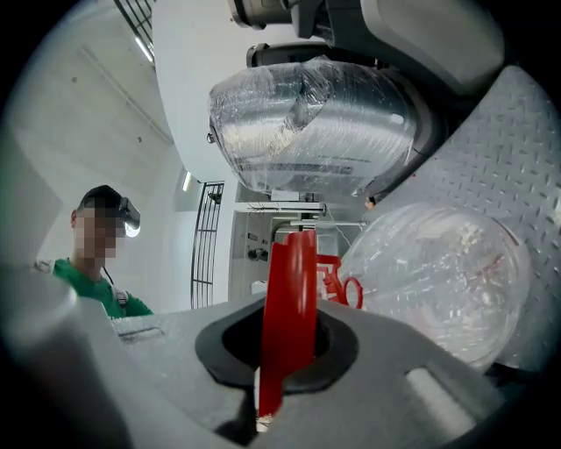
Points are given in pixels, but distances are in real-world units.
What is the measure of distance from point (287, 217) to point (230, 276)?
19.615 feet

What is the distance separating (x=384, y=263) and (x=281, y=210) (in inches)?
104.93

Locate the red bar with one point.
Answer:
[288,306]

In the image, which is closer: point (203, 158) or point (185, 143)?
point (185, 143)

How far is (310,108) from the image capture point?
13.63 inches

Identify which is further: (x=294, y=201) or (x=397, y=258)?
(x=294, y=201)

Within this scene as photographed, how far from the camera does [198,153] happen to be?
2.502 meters

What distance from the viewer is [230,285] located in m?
3.348

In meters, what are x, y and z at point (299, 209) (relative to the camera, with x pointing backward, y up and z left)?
(-3.244, 0.448, -0.434)

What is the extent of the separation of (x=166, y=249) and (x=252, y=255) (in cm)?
412.6

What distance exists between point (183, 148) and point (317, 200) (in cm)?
359.6

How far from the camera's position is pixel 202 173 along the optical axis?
3.300 m

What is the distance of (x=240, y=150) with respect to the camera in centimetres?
52.8

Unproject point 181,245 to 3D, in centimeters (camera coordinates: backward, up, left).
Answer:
(-369.0, -60.0, 321.9)

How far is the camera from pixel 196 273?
136.43 inches

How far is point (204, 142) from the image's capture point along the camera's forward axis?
7.170 ft

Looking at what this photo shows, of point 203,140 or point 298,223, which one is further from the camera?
point 203,140

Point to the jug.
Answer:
(437, 281)

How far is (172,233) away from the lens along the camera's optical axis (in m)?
3.776
